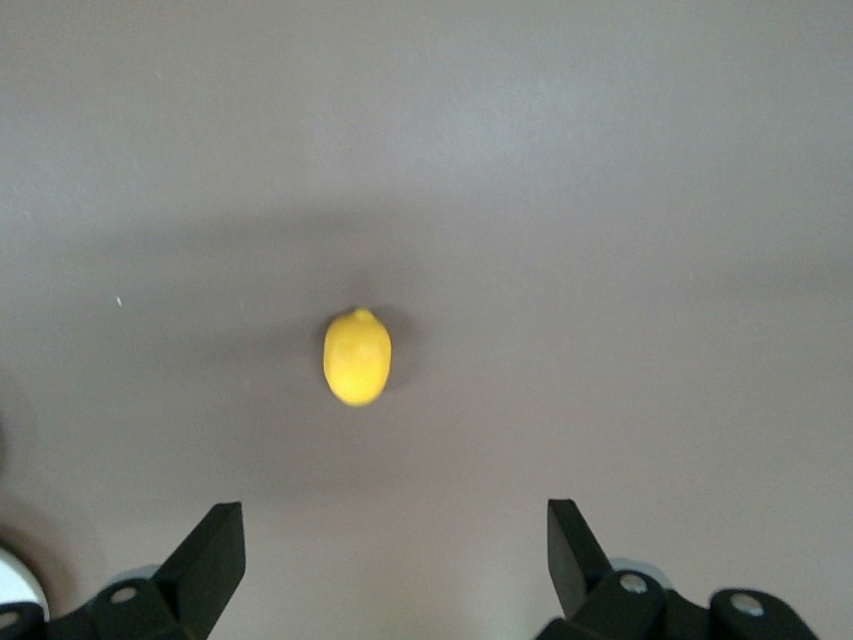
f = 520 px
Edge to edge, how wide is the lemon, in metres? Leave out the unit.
0.061
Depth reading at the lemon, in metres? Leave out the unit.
0.462
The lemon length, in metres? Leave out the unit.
0.091
